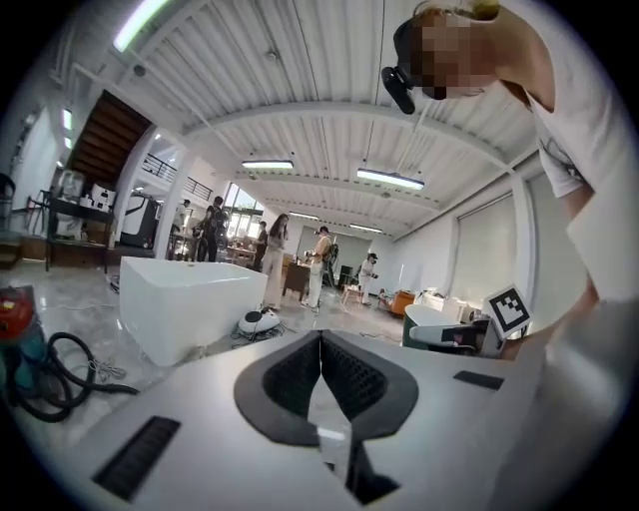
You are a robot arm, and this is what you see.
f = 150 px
**Question:** How far away does the spot at pixel (x=389, y=273) sit from the point where this was shot? Measure in m. No need to be exact.
**Answer:** 5.1

**Question:** distance from camera to the robot vacuum near (x=258, y=320)? Measure in m. No need to be exact.
**Answer:** 1.4

**Question:** which of the large white tub near (x=191, y=300) and the spot at pixel (x=250, y=186) does the camera see from farther away
**Answer:** spot at pixel (x=250, y=186)

**Question:** Work out how far the spot at pixel (x=313, y=309) is from the robot vacuum near (x=258, y=320). Measure in m. No need to be exact.
**Answer:** 1.6

**Question:** Estimate how far from the lens the spot at pixel (x=313, y=309) is. Measure in m. No need to be exact.
**Answer:** 2.8

**Question:** Determine the distance from the spot at pixel (x=389, y=273) to the large white tub near (x=191, y=300). Measure in m. No need to be exact.
**Answer:** 5.4

**Question:** Judging from the image, how far is the spot at pixel (x=343, y=234) from the spot at pixel (x=220, y=322)? Measure in m. No need to be exact.
**Answer:** 4.9

**Question:** Is it the spot at pixel (x=220, y=322) or the spot at pixel (x=343, y=234) that's closer to the camera?
**Answer:** spot at pixel (x=220, y=322)

